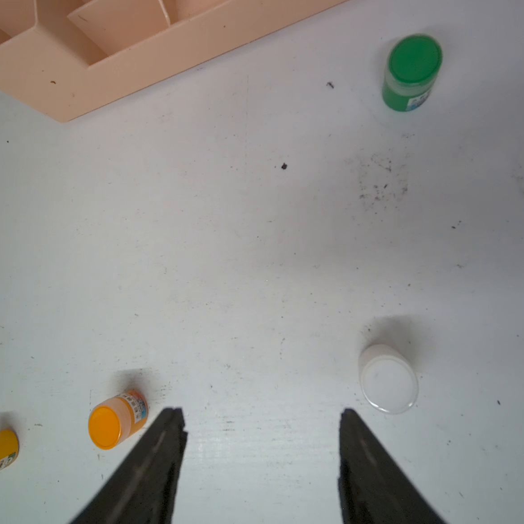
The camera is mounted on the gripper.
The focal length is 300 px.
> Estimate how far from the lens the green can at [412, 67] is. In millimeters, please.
195 millimeters, roughly.
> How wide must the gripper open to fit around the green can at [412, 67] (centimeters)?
3.2 centimeters or so.
